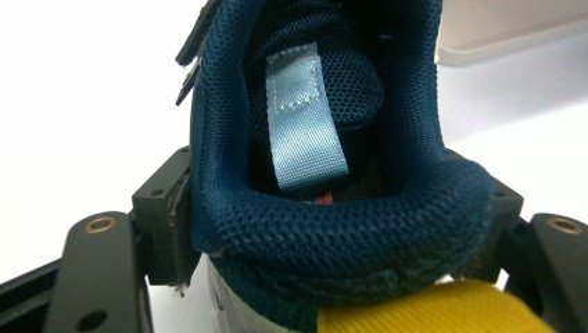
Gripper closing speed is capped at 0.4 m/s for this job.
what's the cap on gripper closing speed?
It's capped at 0.4 m/s.

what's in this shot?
A close view of a navy blue shoe with a padded mesh collar, held between the gripper's dark jaws.

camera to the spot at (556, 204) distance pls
roughly 158 millimetres

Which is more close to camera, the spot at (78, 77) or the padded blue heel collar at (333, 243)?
the padded blue heel collar at (333, 243)

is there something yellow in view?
Yes, there's a yellow piece at the bottom of the photo.

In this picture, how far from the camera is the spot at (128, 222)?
roughly 73 millimetres

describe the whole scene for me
A navy shoe with a padded collar sits between two dark gripper jaws, with its opening facing the camera. A light blue fabric loop hangs inside the opening and there's a yellow piece at the bottom edge. The background is mostly bright white, with a pale object at the top right.

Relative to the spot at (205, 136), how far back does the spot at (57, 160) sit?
roughly 93 millimetres

